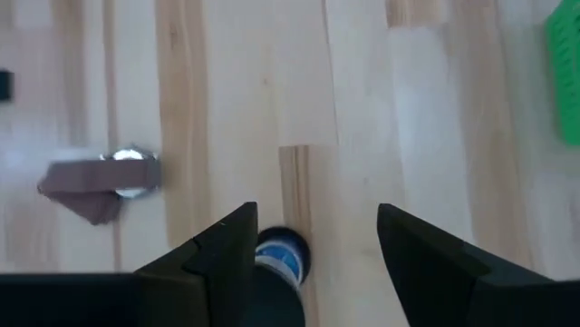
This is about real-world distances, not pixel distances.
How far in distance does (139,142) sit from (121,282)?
0.711 ft

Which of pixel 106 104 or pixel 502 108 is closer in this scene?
pixel 502 108

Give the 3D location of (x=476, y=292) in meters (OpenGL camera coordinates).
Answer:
(0.036, -0.025, -0.057)

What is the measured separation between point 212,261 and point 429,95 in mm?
200

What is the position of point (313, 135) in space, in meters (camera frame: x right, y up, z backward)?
(0.017, 0.022, -0.216)

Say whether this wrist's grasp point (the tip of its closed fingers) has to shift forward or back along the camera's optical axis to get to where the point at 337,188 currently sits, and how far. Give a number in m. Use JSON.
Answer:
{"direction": "forward", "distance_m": 0.103}

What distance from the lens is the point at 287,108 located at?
219 millimetres

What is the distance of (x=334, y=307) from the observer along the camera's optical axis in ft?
0.681

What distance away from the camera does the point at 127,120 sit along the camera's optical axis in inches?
9.00

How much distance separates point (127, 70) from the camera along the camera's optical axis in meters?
0.231

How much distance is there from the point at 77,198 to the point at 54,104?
87 millimetres

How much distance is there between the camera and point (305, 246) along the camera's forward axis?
8.25 inches

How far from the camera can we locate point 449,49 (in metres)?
0.211

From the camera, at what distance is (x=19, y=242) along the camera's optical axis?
230mm

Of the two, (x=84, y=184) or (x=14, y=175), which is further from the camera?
(x=14, y=175)

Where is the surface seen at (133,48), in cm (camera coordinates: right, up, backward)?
(-12.4, 9.2, -23.2)

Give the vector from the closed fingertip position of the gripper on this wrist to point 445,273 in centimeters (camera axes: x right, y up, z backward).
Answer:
(2.5, -0.6, 4.3)

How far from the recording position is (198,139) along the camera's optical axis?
223 millimetres

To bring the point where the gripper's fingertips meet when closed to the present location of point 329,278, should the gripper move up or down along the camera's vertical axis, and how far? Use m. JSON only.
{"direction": "down", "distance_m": 0.062}

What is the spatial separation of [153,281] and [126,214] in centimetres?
21.2

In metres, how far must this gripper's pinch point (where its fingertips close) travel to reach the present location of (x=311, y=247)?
0.110

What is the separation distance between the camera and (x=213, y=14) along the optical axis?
228mm

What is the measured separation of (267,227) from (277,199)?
0.071 feet

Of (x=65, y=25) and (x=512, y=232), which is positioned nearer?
(x=512, y=232)

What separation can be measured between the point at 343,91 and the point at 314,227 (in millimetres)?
101
